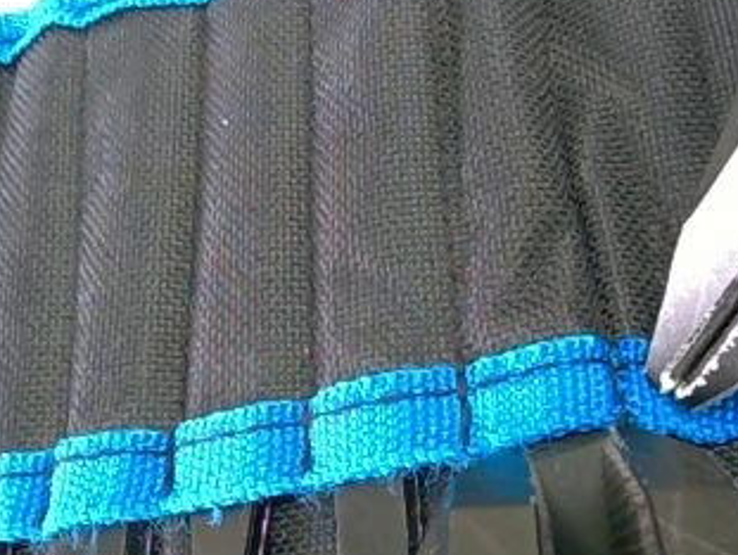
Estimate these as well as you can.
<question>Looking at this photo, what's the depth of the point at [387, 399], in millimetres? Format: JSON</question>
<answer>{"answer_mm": 107}</answer>
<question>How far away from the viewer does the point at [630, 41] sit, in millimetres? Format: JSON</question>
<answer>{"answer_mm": 119}</answer>
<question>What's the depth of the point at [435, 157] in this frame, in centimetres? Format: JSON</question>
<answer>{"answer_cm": 12}</answer>
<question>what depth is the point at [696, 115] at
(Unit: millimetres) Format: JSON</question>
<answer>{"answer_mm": 112}</answer>
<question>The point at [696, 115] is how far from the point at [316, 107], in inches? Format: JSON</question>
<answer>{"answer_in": 2}</answer>
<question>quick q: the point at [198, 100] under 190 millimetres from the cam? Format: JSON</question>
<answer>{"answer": true}</answer>
